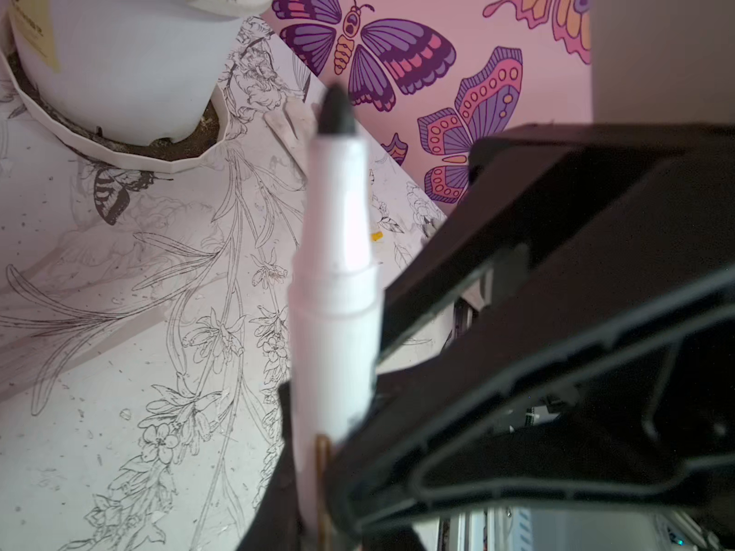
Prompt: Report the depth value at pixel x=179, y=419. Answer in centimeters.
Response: Approximately 19.4 centimeters

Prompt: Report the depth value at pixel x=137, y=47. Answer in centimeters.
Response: Approximately 17.1 centimeters

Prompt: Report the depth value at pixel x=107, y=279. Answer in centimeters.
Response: Approximately 19.3 centimeters

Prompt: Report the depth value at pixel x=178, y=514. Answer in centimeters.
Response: Approximately 17.7 centimeters

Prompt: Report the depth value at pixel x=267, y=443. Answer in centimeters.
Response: Approximately 22.8 centimeters

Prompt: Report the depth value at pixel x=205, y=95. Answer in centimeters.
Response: Approximately 24.3 centimeters

